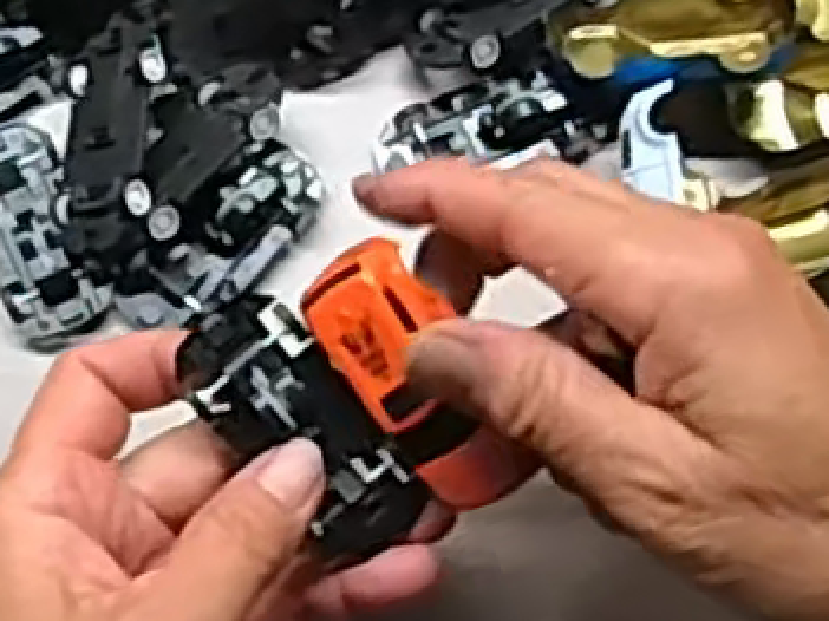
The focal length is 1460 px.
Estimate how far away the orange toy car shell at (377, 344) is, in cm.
32.2
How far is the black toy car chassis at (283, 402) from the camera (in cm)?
32.9
